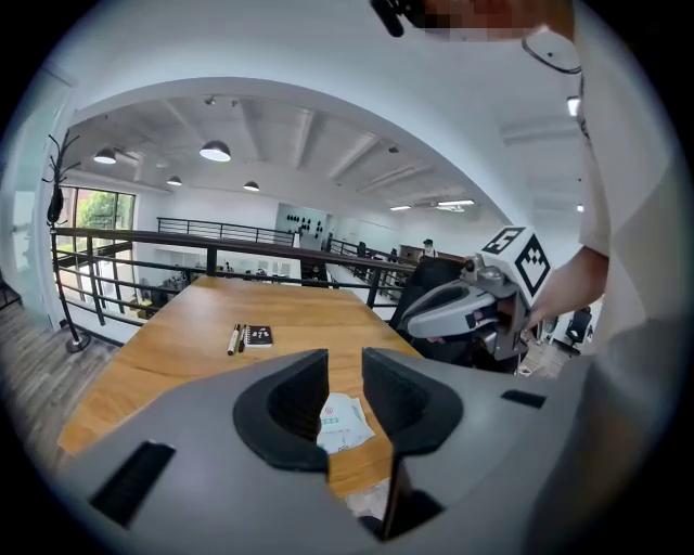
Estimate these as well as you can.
Query: Which is farther from the spot the photo was taken from, the spot at pixel column 390, row 325 or the spot at pixel column 321, row 246?
[A] the spot at pixel column 321, row 246
[B] the spot at pixel column 390, row 325
Result: A
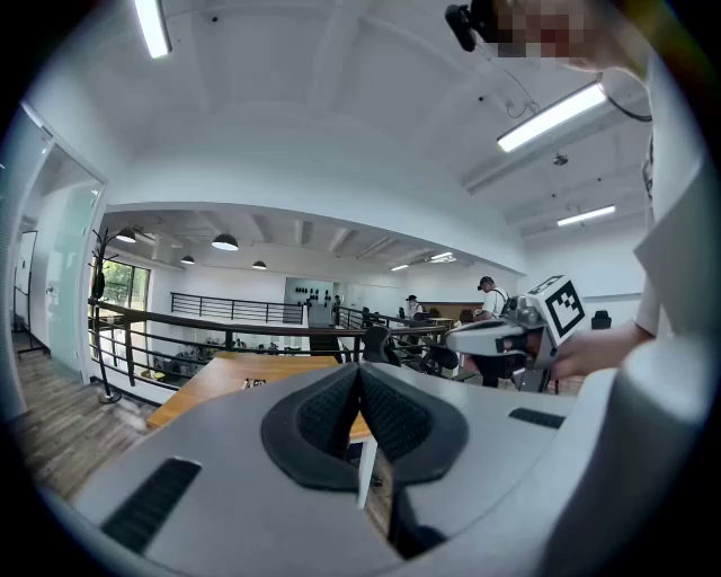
Query: Which is farther from the spot the photo was taken from, the spot at pixel column 474, row 149 or the spot at pixel column 275, row 296?
[A] the spot at pixel column 474, row 149
[B] the spot at pixel column 275, row 296
Result: B
